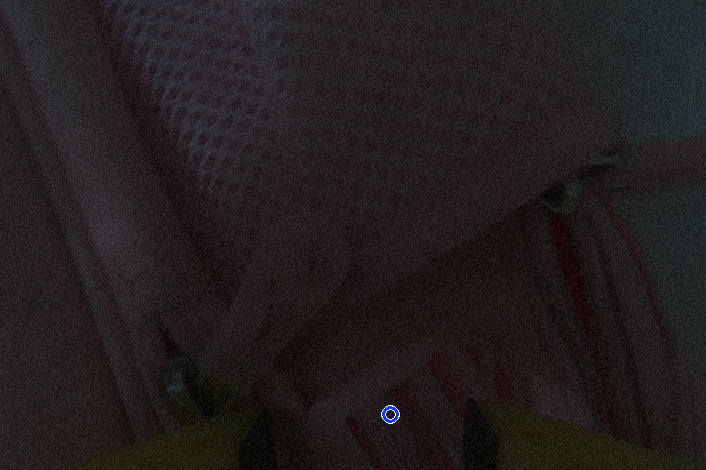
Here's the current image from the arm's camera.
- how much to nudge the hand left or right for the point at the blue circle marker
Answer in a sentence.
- Lining my fingers up with the point at the blue circle marker takes a sideways move of 0.004 metres to the right.
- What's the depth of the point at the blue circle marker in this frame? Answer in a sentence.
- The point at the blue circle marker lies at roughly 0.097 metres from the camera.
